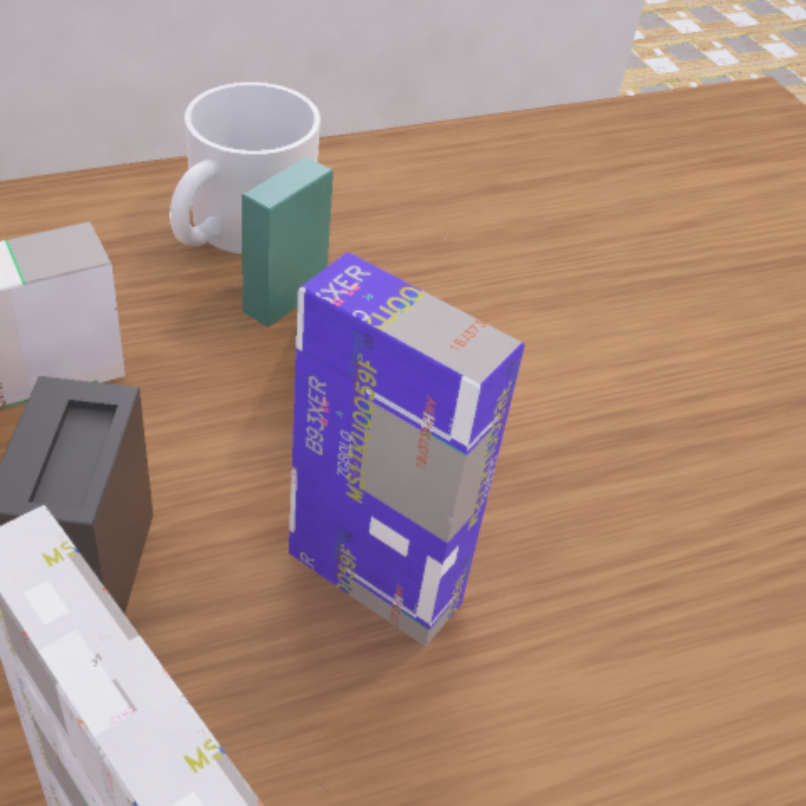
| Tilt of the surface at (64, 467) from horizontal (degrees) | 0 degrees |
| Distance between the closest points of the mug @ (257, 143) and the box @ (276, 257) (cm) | 2.0cm |
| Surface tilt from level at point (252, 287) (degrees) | 90 degrees |
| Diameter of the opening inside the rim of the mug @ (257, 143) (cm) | 6.6cm |
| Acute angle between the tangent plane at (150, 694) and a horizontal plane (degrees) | 0 degrees |
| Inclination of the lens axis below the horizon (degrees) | 45 degrees |
